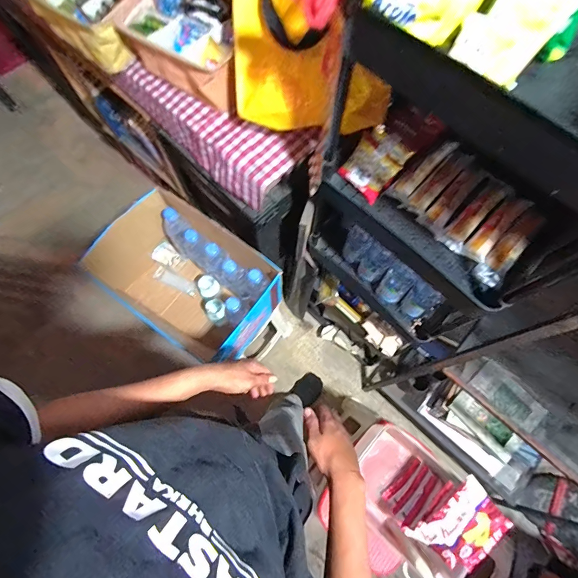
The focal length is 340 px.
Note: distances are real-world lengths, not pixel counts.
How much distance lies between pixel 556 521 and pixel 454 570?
77.1 cm

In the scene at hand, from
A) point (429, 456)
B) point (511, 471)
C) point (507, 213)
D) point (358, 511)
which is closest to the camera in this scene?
point (358, 511)

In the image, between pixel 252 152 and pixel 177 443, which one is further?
pixel 252 152

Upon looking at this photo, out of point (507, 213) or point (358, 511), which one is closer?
point (358, 511)

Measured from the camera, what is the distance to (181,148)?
88.4cm

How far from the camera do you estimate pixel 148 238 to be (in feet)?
3.111

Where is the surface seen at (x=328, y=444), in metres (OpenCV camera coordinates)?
(0.063, 0.246, 0.531)

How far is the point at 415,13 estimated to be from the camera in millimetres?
331

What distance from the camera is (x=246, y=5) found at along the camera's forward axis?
1.952ft

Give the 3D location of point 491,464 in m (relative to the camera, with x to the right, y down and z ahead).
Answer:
(0.676, 0.587, 1.123)

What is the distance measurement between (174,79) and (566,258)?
0.860 m

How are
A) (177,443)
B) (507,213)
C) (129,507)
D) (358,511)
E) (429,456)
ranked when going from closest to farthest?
(129,507)
(177,443)
(358,511)
(507,213)
(429,456)

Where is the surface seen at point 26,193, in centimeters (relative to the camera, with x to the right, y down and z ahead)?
(-119.8, -43.6, 153.3)

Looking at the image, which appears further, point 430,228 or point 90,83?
point 90,83

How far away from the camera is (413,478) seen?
0.847 m

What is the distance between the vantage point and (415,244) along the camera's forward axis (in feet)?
2.168

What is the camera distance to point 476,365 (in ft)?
3.727

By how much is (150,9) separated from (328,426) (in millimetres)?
945

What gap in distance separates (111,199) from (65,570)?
5.622 ft

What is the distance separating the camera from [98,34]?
71.2cm

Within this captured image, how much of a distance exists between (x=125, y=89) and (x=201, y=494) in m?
0.922

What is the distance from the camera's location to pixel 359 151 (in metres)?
0.651

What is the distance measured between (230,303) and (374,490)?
62.5cm
